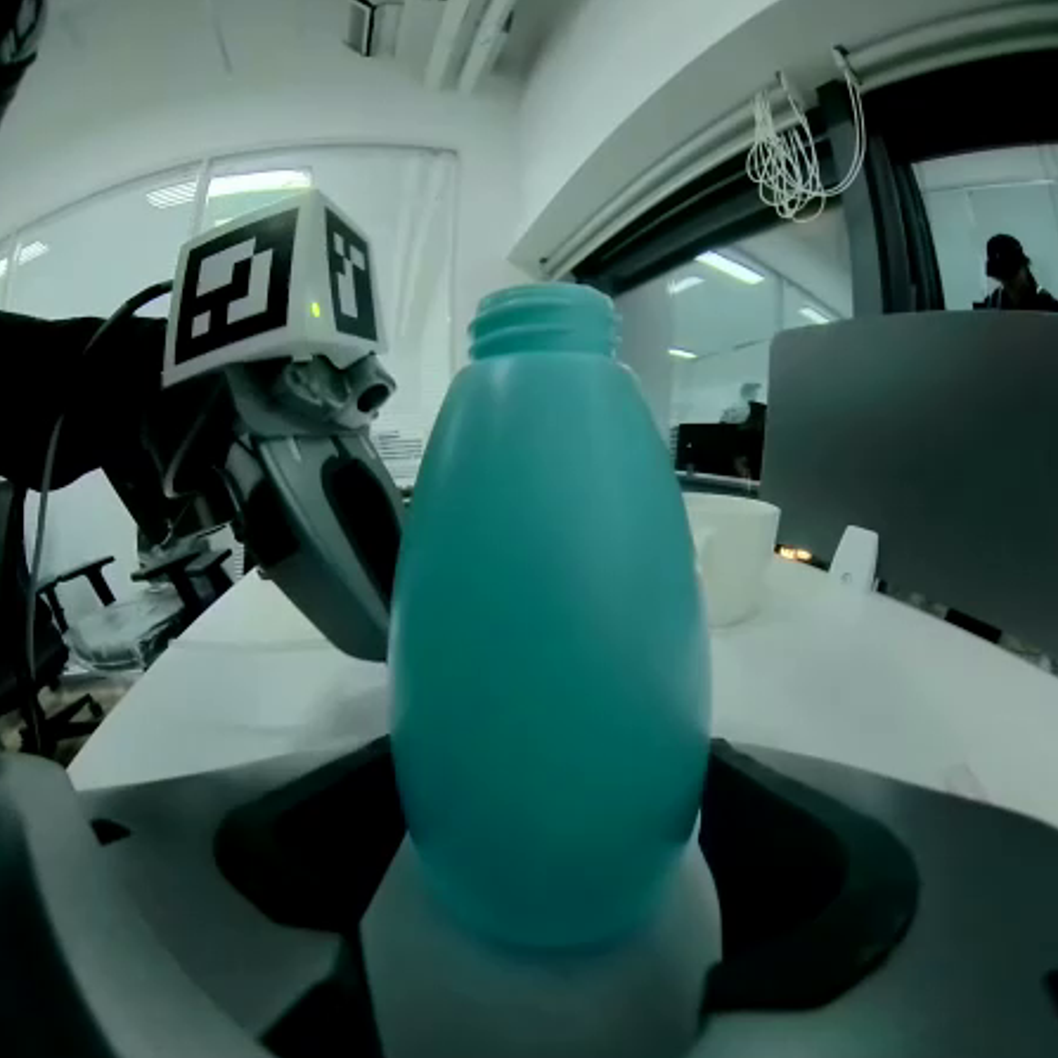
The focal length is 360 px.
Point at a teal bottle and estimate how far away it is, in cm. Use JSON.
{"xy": [550, 644], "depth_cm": 5.3}
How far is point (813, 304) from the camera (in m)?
2.024
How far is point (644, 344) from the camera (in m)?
1.640
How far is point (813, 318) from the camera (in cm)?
206.4
